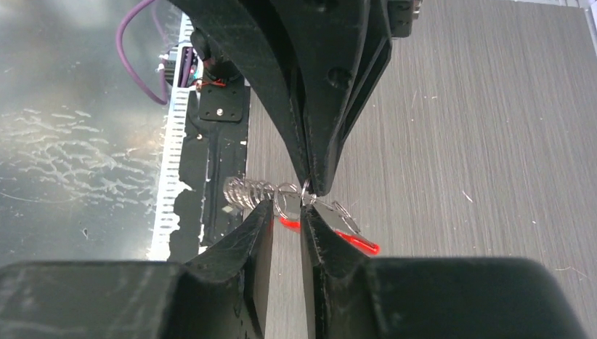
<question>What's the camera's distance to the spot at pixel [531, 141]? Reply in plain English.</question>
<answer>Looking through the camera, the spot at pixel [531, 141] is about 58.3 cm away.</answer>
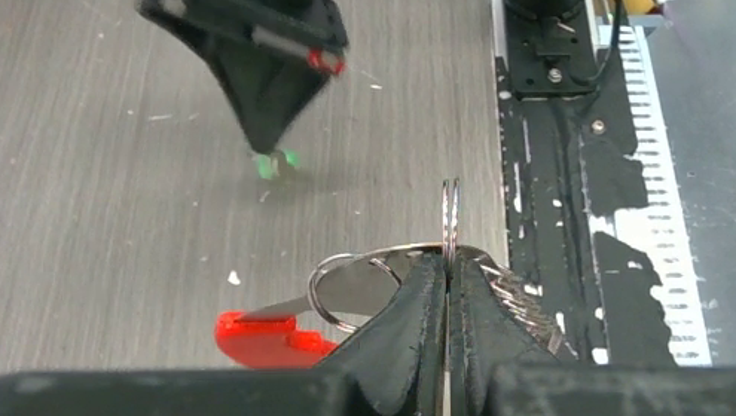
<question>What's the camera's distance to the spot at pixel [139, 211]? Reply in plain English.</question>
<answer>Looking through the camera, the spot at pixel [139, 211] is about 49.3 cm away.</answer>
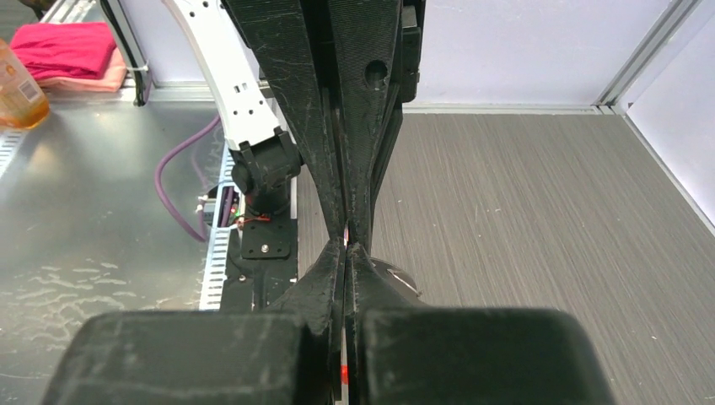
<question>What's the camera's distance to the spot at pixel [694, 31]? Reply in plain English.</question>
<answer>Looking through the camera, the spot at pixel [694, 31] is about 67.8 cm away.</answer>
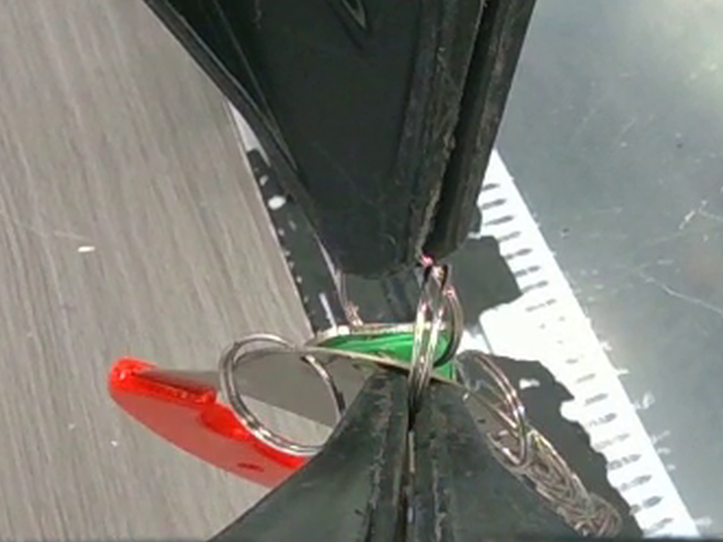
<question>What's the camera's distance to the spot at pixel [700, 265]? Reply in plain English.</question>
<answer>Looking through the camera, the spot at pixel [700, 265] is about 47.8 cm away.</answer>
